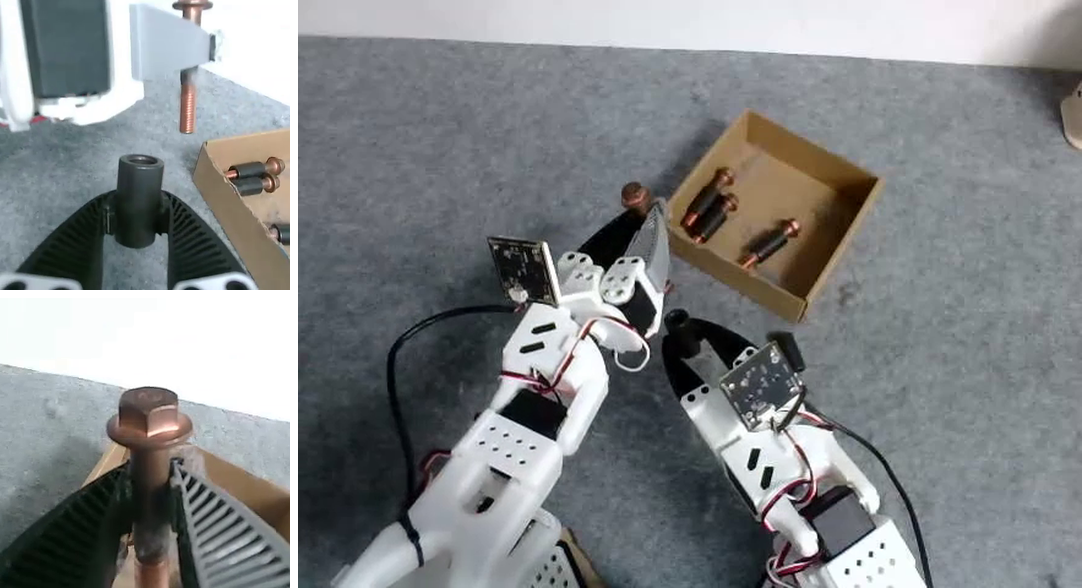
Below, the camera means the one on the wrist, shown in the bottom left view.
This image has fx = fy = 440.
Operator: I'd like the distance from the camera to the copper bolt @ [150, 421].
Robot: 11.1 cm
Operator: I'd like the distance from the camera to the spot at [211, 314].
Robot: 49.4 cm
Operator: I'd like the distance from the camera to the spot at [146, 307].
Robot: 46.7 cm
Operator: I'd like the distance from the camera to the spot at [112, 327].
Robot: 47.1 cm
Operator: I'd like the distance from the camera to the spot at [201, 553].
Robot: 9.4 cm
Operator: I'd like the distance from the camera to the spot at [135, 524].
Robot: 12.9 cm
